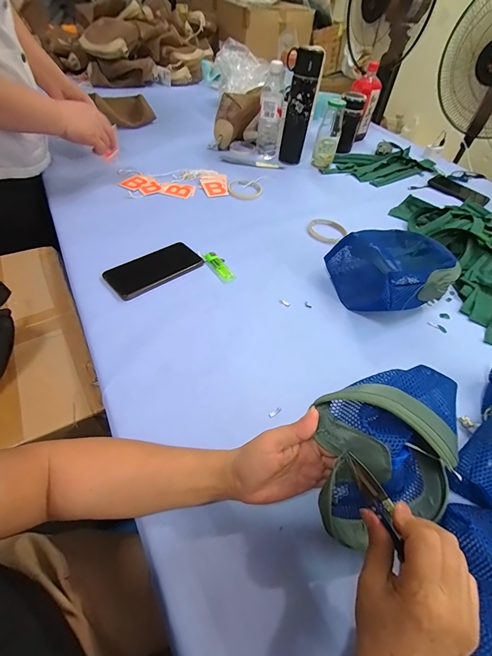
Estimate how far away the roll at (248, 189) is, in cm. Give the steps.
Opposite edges: (227, 190), (262, 190)
Actual span across the view ≈ 9.0 cm
Span in pixels = 262 − 227 = 35 px
Focal length ≈ 310 px
Depth = focal length × actual span / span in pixels = 310 × 9.0 / 35 = 79.7 cm
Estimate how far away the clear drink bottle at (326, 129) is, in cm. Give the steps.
Opposite edges: (339, 97), (319, 169)
Actual span across the view ≈ 22.0 cm
Span in pixels = √((339 − 319)² + (169 − 97)²) = 75 px
Depth = focal length × actual span / span in pixels = 310 × 22.0 / 75 = 90.9 cm
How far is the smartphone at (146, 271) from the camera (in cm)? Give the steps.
Opposite edges: (110, 287), (195, 252)
Actual span across the view ≈ 16.9 cm
Span in pixels = √((195 − 110)² + (287 − 252)²) = 92 px
Depth = focal length × actual span / span in pixels = 310 × 16.9 / 92 = 56.9 cm
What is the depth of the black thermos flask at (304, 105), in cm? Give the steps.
Opposite edges: (310, 46), (290, 165)
Actual span across the view ≈ 33.8 cm
Span in pixels = √((310 − 290)² + (165 − 46)²) = 121 px
Depth = focal length × actual span / span in pixels = 310 × 33.8 / 121 = 86.6 cm
